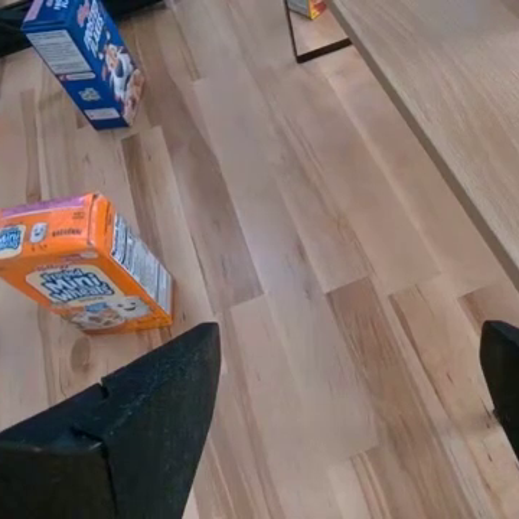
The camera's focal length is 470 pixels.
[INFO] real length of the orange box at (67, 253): 131mm
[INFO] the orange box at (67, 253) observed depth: 274mm
